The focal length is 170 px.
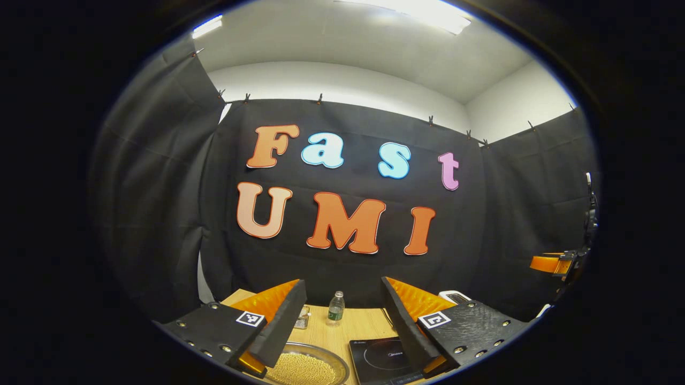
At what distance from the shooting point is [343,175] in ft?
2.843

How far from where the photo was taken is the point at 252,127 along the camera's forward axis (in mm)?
887

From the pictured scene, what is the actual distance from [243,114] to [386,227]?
3.955ft

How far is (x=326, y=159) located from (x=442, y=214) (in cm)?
74.1

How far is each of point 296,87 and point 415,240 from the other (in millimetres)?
2081

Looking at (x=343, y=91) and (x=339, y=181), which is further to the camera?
(x=343, y=91)

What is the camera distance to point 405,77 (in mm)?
1760

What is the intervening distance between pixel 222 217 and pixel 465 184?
1519 mm

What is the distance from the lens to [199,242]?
2.305 feet

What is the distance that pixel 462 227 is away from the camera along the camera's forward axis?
33.78 inches

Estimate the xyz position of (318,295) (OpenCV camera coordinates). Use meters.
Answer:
(-0.129, 0.633, 0.791)

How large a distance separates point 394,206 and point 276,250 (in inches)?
26.09

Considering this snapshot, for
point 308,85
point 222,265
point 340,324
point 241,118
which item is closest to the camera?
point 340,324

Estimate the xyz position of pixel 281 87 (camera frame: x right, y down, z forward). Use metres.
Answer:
(-0.726, -1.462, 1.568)

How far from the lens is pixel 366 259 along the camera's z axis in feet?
2.670

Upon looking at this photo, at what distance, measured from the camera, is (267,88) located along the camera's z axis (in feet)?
5.098

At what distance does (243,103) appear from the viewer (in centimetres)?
90.9

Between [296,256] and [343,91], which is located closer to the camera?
[296,256]

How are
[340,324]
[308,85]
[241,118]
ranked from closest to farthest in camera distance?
[340,324], [241,118], [308,85]

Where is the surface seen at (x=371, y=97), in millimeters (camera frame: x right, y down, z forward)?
(344, -1293, 1653)

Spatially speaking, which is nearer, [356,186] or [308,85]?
[356,186]

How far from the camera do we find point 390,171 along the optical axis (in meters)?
0.888

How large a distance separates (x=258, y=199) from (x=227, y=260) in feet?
1.612
